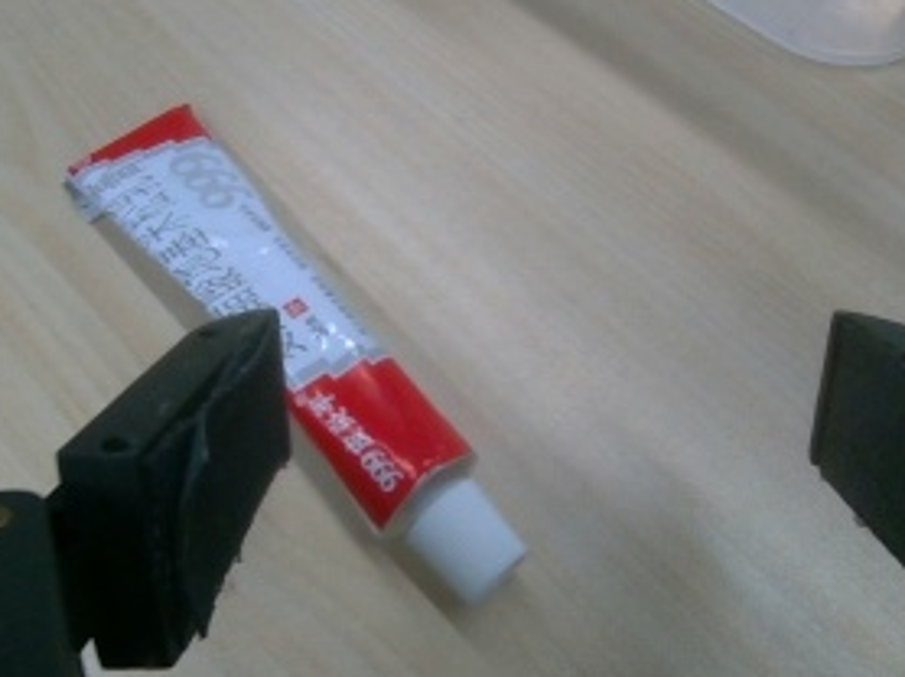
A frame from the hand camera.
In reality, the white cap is 17 millimeters wide.
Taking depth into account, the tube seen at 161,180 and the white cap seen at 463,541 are 98 millimeters apart.
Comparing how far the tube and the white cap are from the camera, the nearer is the white cap.
